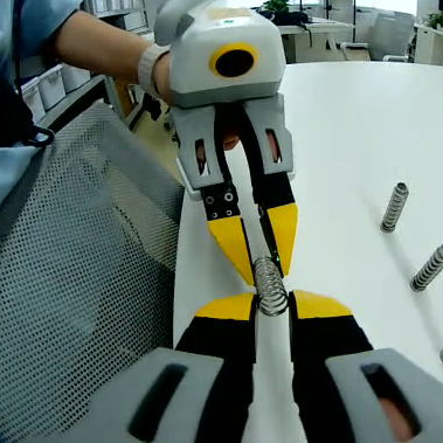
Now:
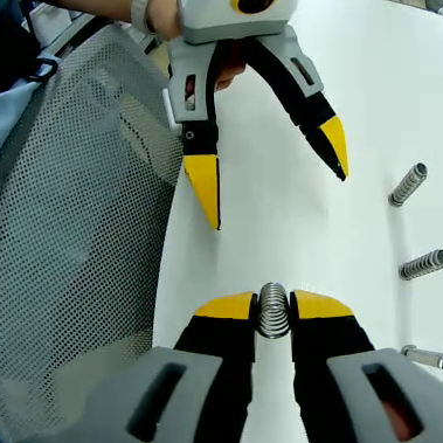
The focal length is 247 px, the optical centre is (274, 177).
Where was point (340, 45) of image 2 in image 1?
[303, 109]
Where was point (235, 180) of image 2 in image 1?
hidden
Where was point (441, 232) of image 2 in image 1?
[439, 237]
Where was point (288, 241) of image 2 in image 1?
[297, 285]
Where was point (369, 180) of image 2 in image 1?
[358, 215]
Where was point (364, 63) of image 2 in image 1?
[327, 120]
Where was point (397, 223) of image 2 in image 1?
[395, 245]
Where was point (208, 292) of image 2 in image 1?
hidden
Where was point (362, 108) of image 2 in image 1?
[336, 158]
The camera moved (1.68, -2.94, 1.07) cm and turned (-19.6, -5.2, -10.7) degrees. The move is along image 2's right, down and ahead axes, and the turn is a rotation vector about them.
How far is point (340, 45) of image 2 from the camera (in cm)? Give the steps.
Match in image 1: (303, 109)
Lens distortion: too large to triangulate
Depth by eye ~ 38.1 cm
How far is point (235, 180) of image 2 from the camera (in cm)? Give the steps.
Match in image 1: hidden, so can't triangulate
Depth by eye ~ 24.8 cm
